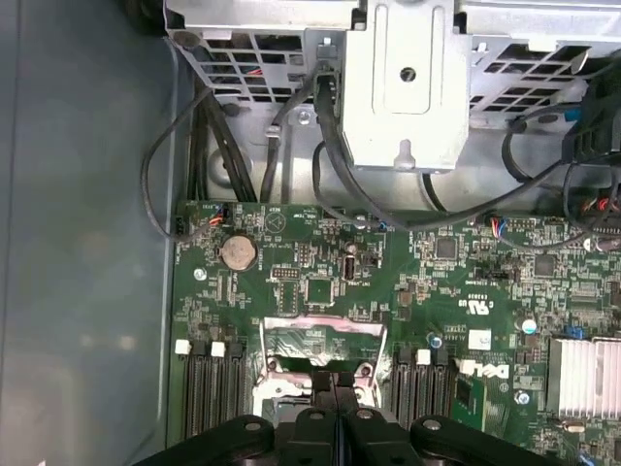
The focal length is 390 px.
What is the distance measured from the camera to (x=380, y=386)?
0.227 meters

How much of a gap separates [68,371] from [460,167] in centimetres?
22.9

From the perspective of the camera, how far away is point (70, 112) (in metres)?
0.133

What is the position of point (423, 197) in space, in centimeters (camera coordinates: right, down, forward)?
(7.2, -2.5, 24.0)

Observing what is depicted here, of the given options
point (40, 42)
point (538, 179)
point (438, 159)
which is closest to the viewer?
point (40, 42)

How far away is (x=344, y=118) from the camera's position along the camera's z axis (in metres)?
0.148

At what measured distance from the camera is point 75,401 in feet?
0.479

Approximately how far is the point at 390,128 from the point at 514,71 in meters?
0.081

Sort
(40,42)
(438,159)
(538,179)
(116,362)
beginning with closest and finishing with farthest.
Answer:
(40,42)
(438,159)
(116,362)
(538,179)

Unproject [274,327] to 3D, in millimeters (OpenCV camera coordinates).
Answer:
(-20, 53, 226)

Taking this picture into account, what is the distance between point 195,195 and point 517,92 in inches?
7.69

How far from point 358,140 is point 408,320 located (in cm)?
12.4

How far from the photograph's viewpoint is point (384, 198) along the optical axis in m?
0.242

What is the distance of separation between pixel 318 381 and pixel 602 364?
17.6 centimetres

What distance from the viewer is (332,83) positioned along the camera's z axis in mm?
172

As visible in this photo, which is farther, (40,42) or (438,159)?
(438,159)

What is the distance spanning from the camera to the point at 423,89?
14.7cm

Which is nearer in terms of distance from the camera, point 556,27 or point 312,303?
point 556,27

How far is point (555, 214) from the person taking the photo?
0.779 ft

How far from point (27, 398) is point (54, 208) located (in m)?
0.061

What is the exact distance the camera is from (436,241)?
0.228m

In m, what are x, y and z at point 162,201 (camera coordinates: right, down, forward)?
(-0.082, -0.020, 0.217)

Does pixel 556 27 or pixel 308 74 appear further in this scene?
pixel 308 74
